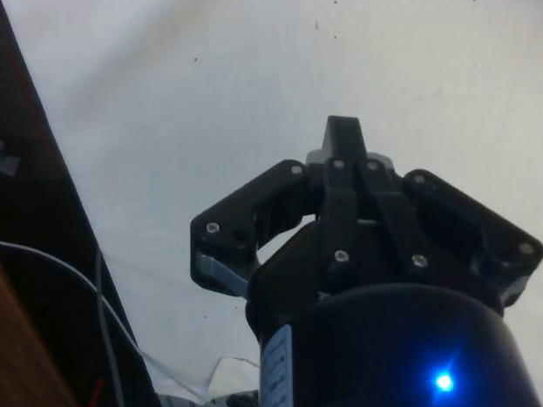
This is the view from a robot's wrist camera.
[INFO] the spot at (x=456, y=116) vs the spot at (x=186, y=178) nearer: the spot at (x=456, y=116)
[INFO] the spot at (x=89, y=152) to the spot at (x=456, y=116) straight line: 15.0 in
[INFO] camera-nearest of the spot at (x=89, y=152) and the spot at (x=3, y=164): the spot at (x=89, y=152)
